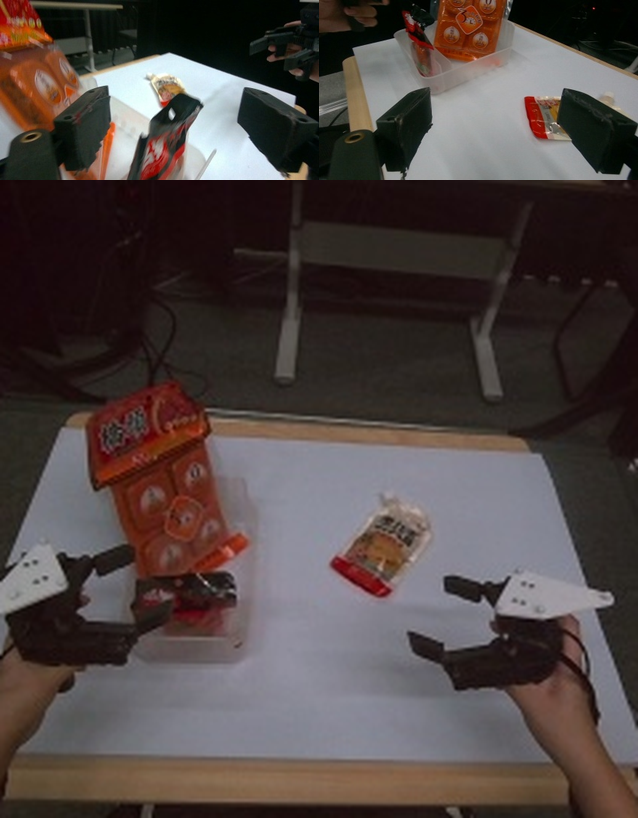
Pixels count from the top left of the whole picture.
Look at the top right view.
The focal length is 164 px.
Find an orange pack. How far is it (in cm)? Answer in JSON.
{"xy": [473, 25], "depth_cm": 37.2}
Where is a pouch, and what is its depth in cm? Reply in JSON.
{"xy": [543, 121], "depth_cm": 25.7}
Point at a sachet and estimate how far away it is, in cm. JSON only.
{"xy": [418, 34], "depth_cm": 28.2}
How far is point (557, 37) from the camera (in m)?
1.548
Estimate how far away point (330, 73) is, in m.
1.243
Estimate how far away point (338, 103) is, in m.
1.192
